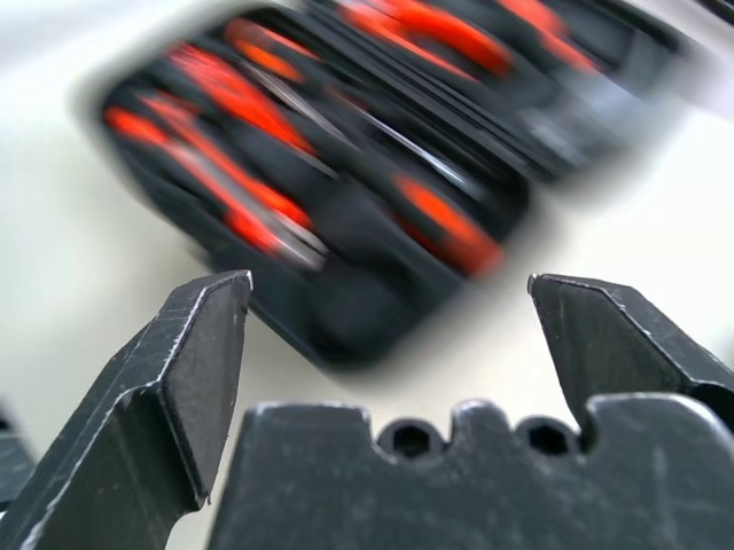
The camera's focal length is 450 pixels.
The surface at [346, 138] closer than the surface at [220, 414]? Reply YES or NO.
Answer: NO.
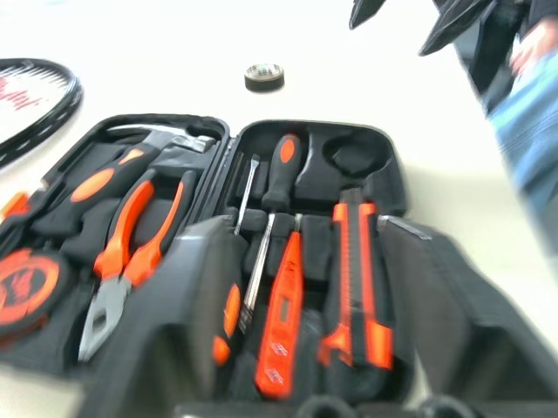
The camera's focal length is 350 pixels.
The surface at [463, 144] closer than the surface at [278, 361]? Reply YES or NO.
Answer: NO.
